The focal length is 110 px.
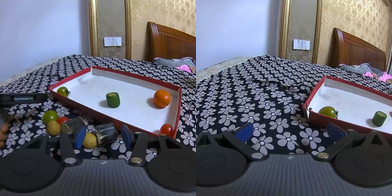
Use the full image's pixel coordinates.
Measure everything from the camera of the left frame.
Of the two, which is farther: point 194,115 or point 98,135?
point 194,115

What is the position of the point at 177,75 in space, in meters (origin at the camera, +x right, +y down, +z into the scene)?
(0.362, -0.107, 0.420)

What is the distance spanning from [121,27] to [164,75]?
76.9cm

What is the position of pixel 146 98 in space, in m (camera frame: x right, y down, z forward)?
(0.125, 0.000, 0.272)

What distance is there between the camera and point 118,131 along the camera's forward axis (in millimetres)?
197

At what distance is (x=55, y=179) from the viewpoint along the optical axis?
0.129 feet

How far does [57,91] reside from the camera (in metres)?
0.289

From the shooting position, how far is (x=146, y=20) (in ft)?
3.056

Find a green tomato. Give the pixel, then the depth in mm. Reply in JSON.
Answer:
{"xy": [62, 91], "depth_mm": 284}

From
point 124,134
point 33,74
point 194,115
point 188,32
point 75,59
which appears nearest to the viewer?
point 124,134

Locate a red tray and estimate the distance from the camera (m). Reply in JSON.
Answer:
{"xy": [178, 105], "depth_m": 0.199}

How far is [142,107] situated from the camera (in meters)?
0.244

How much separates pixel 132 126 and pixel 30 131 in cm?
19.5

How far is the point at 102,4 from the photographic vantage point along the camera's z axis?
0.780 meters

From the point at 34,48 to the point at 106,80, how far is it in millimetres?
916

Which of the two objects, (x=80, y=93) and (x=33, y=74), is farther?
(x=33, y=74)

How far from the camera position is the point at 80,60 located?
67.0 centimetres

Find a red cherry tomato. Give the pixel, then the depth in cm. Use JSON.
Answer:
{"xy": [166, 130], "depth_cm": 15.7}

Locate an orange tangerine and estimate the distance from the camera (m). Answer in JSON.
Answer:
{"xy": [162, 98], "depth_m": 0.223}

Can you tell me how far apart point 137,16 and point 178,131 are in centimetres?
120.6

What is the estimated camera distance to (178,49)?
1.041m
